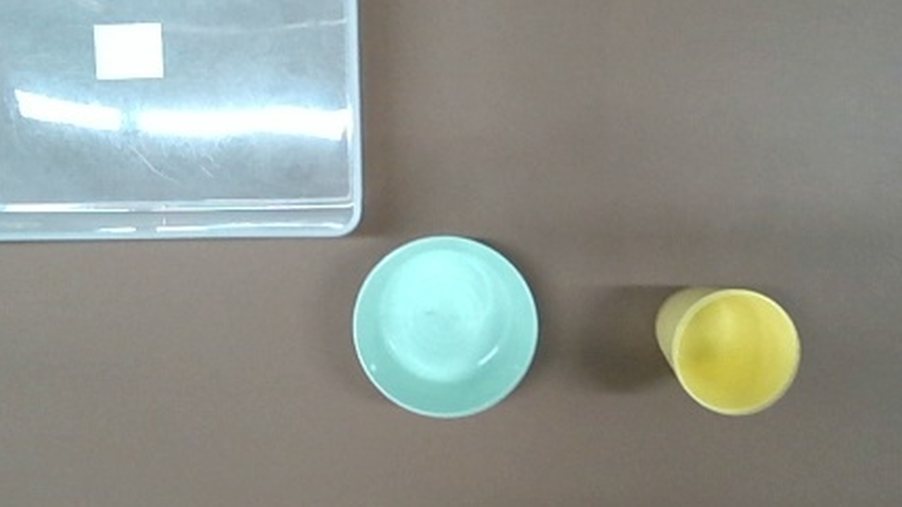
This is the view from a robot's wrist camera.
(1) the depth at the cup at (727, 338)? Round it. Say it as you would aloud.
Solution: Fifty-six centimetres.
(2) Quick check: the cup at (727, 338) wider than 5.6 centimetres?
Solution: Yes.
